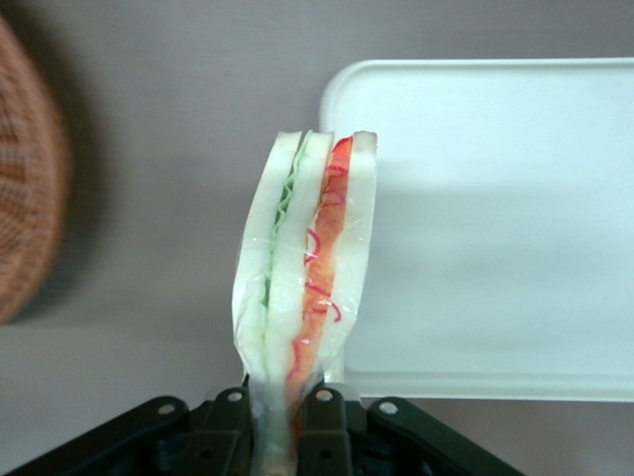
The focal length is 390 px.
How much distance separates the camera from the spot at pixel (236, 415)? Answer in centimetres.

10.8

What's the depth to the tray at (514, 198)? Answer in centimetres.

28.5

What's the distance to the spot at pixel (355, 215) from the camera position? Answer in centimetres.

14.3

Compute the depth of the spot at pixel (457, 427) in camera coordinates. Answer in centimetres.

35.3

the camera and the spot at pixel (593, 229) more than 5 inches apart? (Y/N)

Y.

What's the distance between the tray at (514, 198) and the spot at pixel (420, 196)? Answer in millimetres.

70

